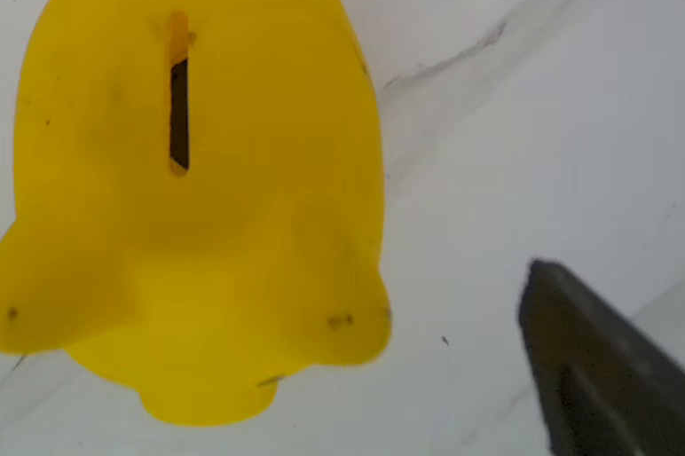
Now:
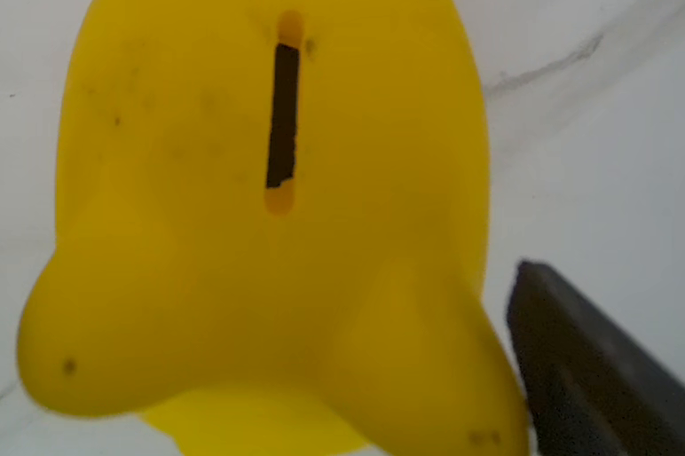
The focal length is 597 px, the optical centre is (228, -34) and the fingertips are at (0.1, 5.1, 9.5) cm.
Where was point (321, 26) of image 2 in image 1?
[204, 20]
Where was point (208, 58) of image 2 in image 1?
[114, 59]
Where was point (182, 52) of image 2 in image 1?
[88, 55]
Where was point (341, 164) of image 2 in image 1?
[230, 130]
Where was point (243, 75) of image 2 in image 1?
[142, 68]
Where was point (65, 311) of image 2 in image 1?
[9, 272]
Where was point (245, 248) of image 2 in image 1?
[153, 206]
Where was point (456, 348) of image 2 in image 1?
[325, 258]
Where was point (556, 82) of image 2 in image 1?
[468, 67]
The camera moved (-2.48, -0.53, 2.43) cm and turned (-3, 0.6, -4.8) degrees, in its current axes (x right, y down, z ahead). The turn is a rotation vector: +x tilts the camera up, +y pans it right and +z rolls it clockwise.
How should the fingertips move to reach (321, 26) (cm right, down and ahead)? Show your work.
Match in image 1: (204, 20)
Lens distortion: small
Corrected for the turn = (204, 20) rotated by (3, -0.6, 4.8) degrees = (195, -14)
Shift in x = 195 - 321 = -126 px
Pixels from centre = 195 - 228 = -33 px
Depth = (focal length * move right - pixels from centre * move ahead) / shift = (597 * (-2.48) - (-33) * 2.43) / (-126) = (-1480.56 - (-80.19)) / (-126) = -1400.37 / (-126) = 11.1 cm
Right of the camera = (x - centre x) * depth / focal length = (321 - 228) * 11.1 / 597 = 1.7 cm
Down from the camera = (y - centre y) * depth / focal length = (26 - (-34)) * 11.1 / 597 = 1.1 cm
Offset = (right, down, depth) - fingertips = (1.7, 1.1, 11.1) - (0.1, 5.1, 9.5) = (1.6, -4.0, 1.6) cm
Between the fingers? no
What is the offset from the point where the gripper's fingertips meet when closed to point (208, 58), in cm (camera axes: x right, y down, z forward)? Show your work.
Match in image 1: (114, 59)
Lens distortion: small
Corrected for the turn = (114, 59) rotated by (3, -0.6, 4.8) degrees = (102, 17)
Shift in x = 102 - 208 = -106 px
Pixels from centre = 102 - 228 = -126 px
Depth = (focal length * move right - pixels from centre * move ahead) / shift = (597 * (-2.48) - (-126) * 2.43) / (-106) = (-1480.56 - (-306.18)) / (-106) = -1174.38 / (-106) = 11.1 cm
Right of the camera = (x - centre x) * depth / focal length = (208 - 228) * 11.1 / 597 = -0.4 cm
Down from the camera = (y - centre y) * depth / focal length = (58 - (-34)) * 11.1 / 597 = 1.7 cm
Offset = (right, down, depth) - fingertips = (-0.4, 1.7, 11.1) - (0.1, 5.1, 9.5) = (-0.5, -3.4, 1.6) cm
Between the fingers? no
